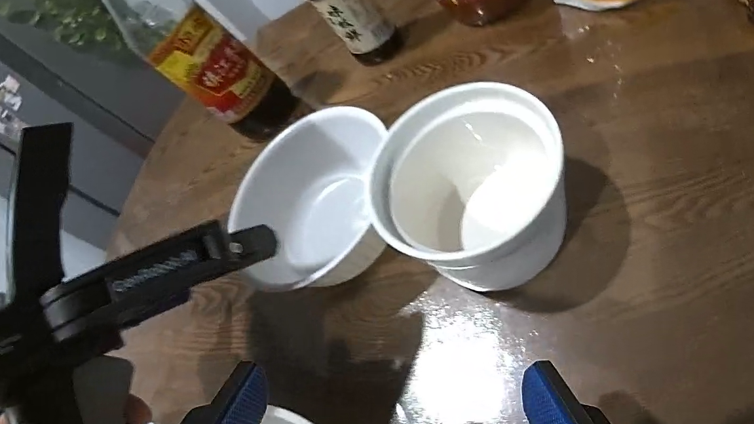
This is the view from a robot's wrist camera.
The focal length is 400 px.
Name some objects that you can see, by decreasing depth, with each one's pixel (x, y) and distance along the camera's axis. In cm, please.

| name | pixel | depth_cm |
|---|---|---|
| white bowl | [308, 185] | 26.9 |
| white ceramic cup | [468, 184] | 21.4 |
| white bowl | [471, 179] | 21.2 |

